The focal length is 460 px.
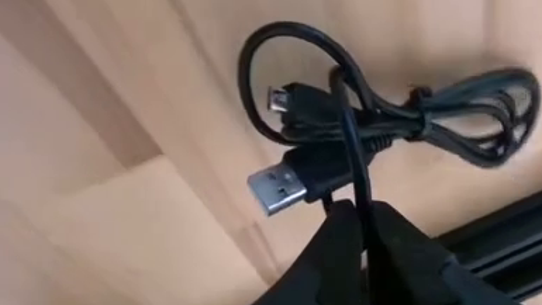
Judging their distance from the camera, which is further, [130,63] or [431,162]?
[431,162]

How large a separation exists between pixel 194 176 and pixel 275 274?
0.074 metres

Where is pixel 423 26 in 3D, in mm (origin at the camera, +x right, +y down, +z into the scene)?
(50, -42, 145)

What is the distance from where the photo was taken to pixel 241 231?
18.8 centimetres

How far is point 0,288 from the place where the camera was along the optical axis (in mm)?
176

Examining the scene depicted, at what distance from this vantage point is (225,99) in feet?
0.480

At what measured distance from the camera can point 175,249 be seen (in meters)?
0.185

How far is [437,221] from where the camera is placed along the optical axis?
21.7 cm

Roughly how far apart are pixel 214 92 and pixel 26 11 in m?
0.052

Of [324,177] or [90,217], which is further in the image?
[90,217]

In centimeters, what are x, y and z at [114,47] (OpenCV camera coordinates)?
(-4.2, -2.9, 12.8)

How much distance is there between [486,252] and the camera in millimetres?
221

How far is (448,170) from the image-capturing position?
195 mm

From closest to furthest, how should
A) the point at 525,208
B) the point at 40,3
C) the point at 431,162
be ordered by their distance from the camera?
the point at 40,3 < the point at 431,162 < the point at 525,208

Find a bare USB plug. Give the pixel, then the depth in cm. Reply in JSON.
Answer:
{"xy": [282, 183], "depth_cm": 13.9}

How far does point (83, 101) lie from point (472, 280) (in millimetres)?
114

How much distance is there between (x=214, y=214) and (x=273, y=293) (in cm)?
11.5

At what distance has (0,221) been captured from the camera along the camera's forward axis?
157 millimetres
